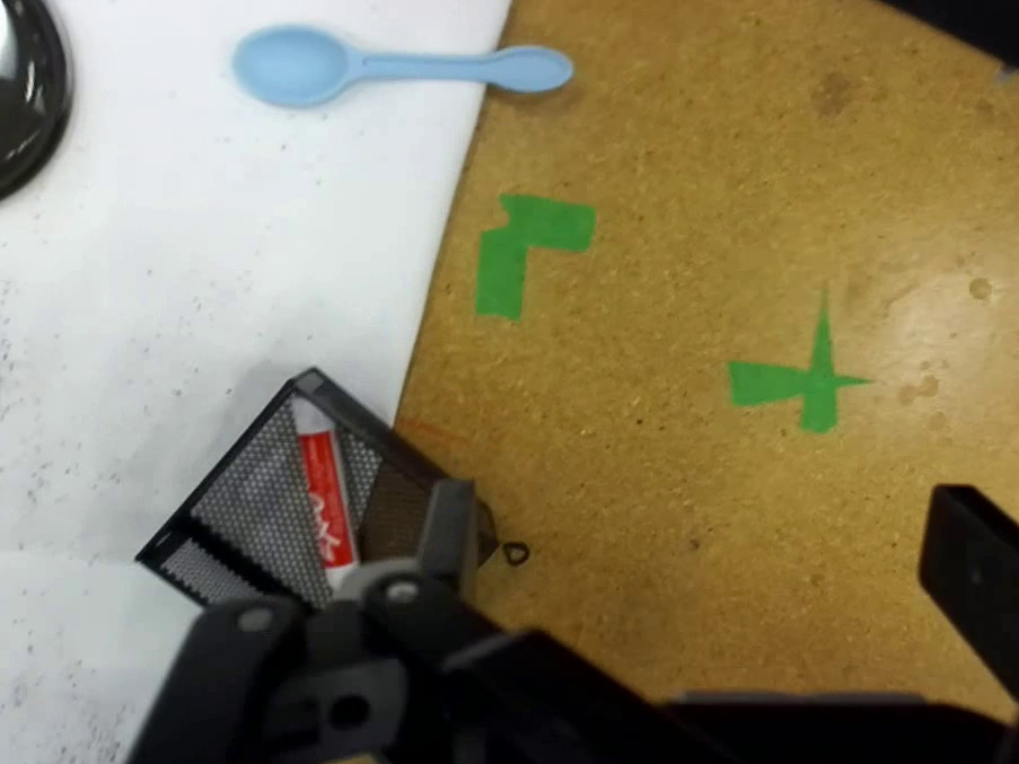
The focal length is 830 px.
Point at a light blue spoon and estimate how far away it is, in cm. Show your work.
Pixel: (297, 66)
Endpoints: (234, 66), (572, 66)
Size in the image = 572 − 234 = 338 px
True size ≈ 14.6 cm
Depth = focal length × true size / size in the image = 830 × 14.6 / 338 = 35.9 cm
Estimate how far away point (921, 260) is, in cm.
41.5
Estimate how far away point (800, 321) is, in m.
0.41
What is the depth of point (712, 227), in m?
0.40
